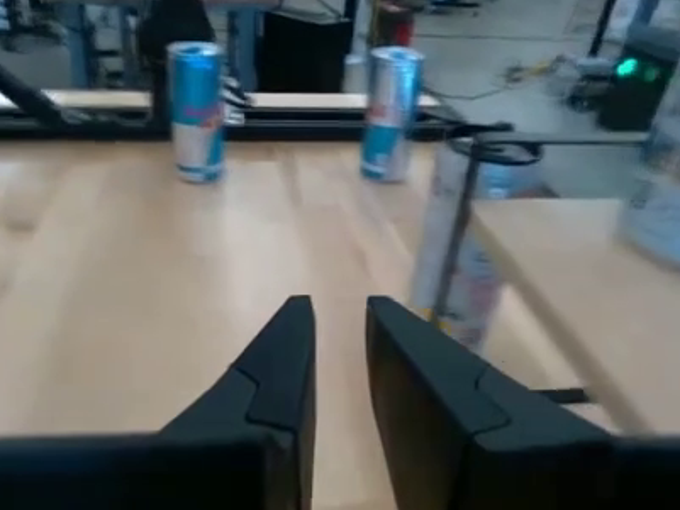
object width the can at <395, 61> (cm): 4.9
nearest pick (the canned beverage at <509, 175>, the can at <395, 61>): canned beverage
